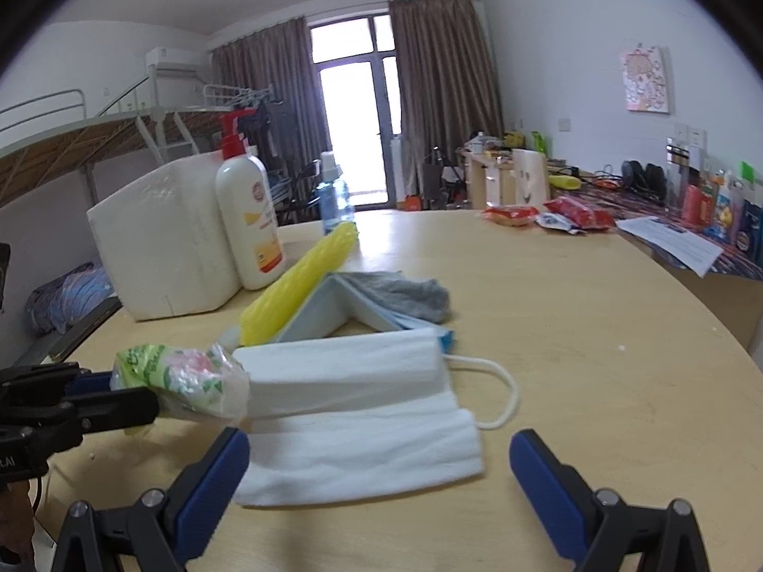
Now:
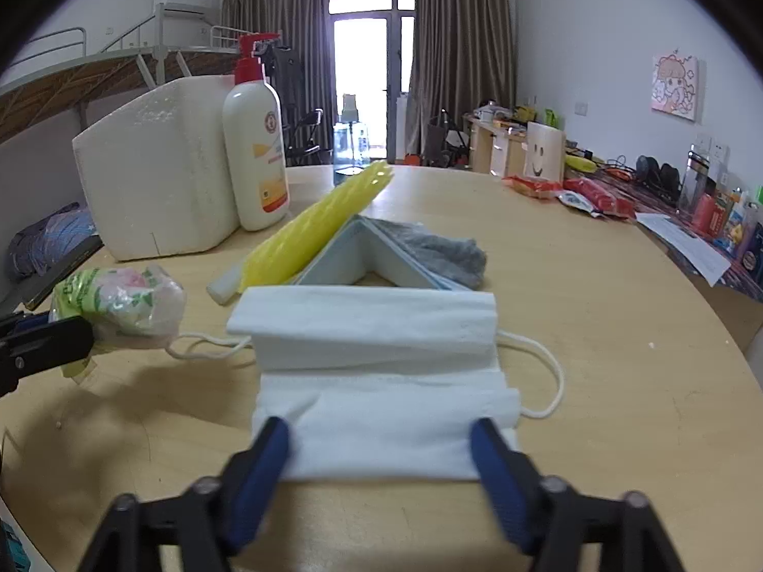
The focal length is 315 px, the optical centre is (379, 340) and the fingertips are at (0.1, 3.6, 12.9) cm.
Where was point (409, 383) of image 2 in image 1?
[370, 414]
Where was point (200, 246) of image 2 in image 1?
[208, 306]
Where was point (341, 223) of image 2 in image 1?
[317, 280]
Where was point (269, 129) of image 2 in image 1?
[257, 198]
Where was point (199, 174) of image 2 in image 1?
[201, 244]
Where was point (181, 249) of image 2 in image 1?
[192, 309]
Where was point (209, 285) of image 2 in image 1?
[217, 340]
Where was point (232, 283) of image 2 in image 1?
[234, 338]
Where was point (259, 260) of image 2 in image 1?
[249, 318]
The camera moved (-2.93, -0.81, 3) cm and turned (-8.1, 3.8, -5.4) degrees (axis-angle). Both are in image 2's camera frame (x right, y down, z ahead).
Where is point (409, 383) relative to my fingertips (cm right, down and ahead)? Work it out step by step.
In image 1: (370, 414)
Lens distortion: small
With the camera's turn undone = (370, 414) rotated by (8.1, -3.8, 5.4) degrees = (345, 366)
Shift in x = 345 − 409 = -64 px
Pixels from centre = 345 − 379 = -34 px
Depth = (focal length × move right − pixels from centre × move ahead) / shift = (315 × (-2.93) − (-34) × 3) / (-64) = (-922.95 − (-102)) / (-64) = -820.95 / (-64) = 12.8 cm
Right of the camera = (x − centre x) × depth / focal length = (409 − 379) × 12.8 / 315 = 1.2 cm
Down from the camera = (y − centre y) × depth / focal length = (383 − 340) × 12.8 / 315 = 1.7 cm
From the fingertips = (right, down, depth) − fingertips = (1.2, 1.7, 12.8) − (0.1, 3.6, 12.9) = (1.1, -1.9, -0.1) cm
If I closed now, would that point be between the fingertips? no
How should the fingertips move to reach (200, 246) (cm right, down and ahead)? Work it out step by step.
In image 1: (208, 306)
Lens distortion: too large to triangulate
Estimated depth ≈ 24.0 cm
Right of the camera ≈ -16.0 cm
Down from the camera ≈ -8.5 cm
From the fingertips = (right, down, depth) − fingertips = (-16.0, -8.5, 24.0) − (0.1, 3.6, 12.9) = (-16.1, -12.1, 11.1) cm
If I closed now, would that point be between the fingertips? no
